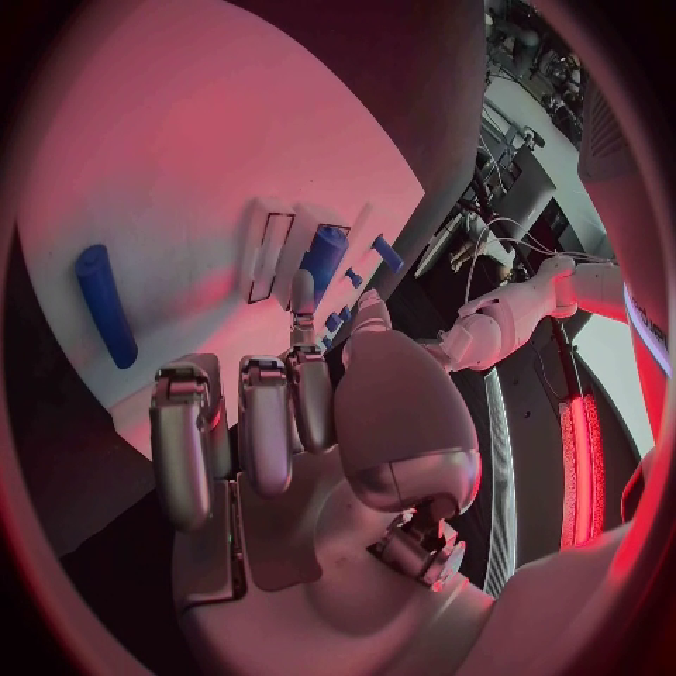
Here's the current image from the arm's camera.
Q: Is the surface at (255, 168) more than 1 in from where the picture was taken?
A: yes
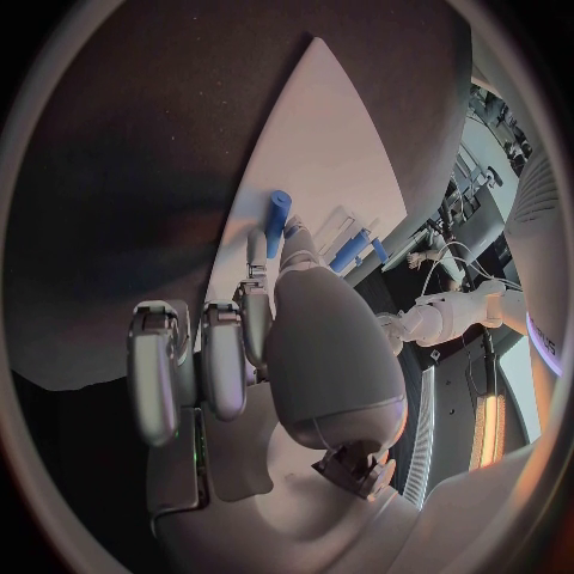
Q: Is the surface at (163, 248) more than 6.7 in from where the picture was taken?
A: no
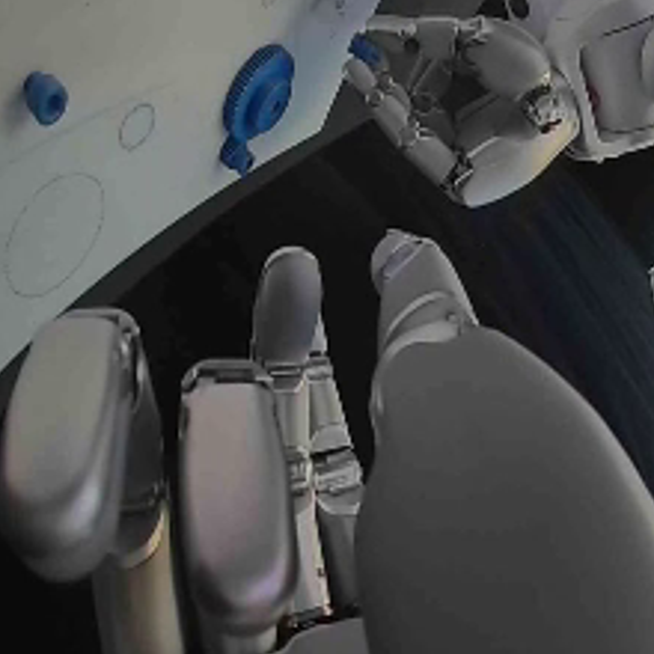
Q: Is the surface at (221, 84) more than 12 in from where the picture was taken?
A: no
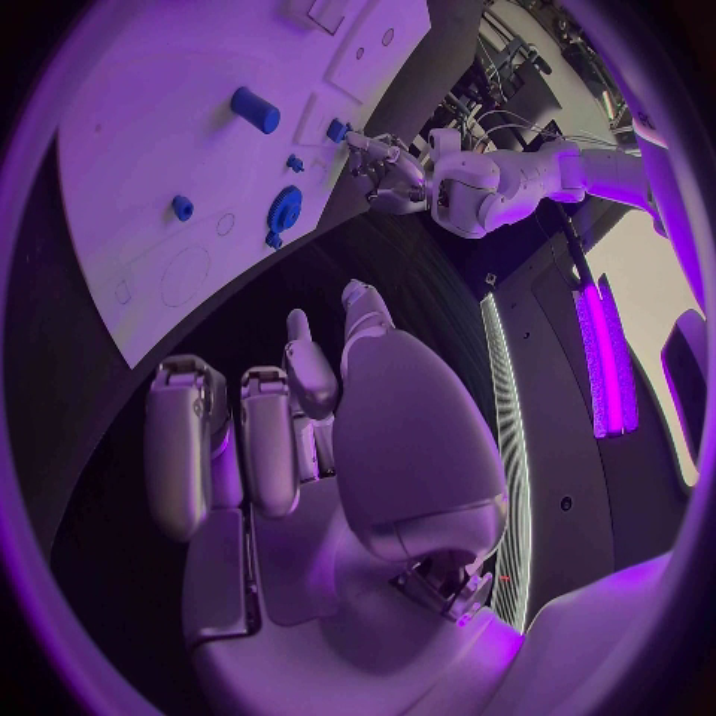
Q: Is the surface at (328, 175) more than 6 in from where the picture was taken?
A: yes
